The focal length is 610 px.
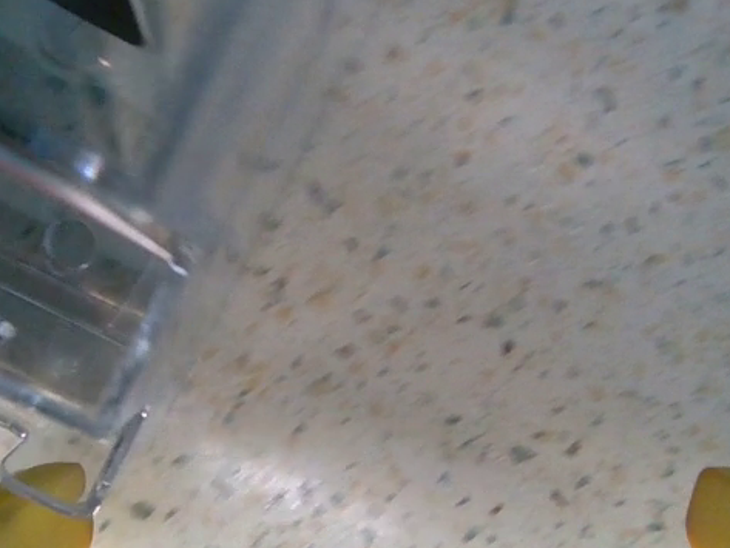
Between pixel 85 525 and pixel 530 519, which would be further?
pixel 530 519

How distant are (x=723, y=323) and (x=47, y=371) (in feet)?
0.398

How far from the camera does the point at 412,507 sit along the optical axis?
11.3 cm

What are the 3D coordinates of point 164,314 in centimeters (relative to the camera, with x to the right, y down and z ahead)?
(-3.4, 0.7, 10.5)

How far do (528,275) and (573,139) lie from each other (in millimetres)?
25

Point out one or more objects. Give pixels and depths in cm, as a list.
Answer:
- rack wall (30, 257): 10.1 cm

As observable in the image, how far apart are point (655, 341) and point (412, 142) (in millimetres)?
57

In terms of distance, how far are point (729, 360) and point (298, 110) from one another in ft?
0.297

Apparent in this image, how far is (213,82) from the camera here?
0.099 meters

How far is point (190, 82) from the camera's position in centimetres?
9.9

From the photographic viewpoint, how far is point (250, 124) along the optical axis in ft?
0.329

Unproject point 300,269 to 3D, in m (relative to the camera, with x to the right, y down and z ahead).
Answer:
(-0.011, -0.001, 0.105)

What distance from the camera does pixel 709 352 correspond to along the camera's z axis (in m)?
0.110

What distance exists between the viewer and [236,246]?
0.340ft

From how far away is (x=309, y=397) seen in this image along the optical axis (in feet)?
0.356

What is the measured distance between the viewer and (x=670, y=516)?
115mm
